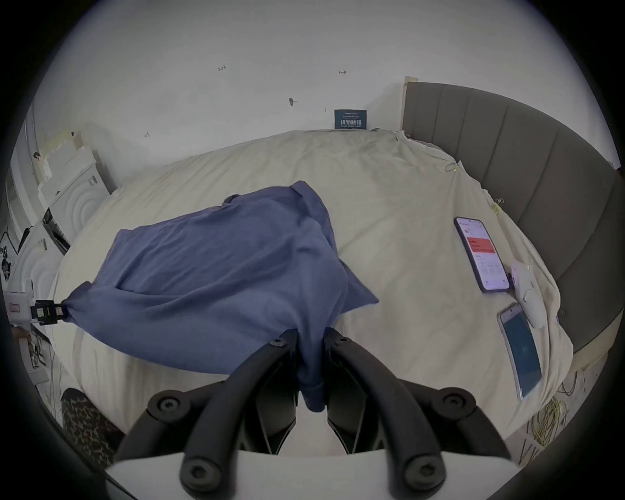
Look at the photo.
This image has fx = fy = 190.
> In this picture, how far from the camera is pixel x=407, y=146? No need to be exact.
0.54 metres
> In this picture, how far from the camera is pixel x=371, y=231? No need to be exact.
0.29 metres
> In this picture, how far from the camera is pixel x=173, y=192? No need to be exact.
0.48 metres
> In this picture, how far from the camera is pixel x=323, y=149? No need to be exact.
0.57 metres
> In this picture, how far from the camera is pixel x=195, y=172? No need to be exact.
0.58 metres
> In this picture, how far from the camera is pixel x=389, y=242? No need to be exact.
0.27 metres
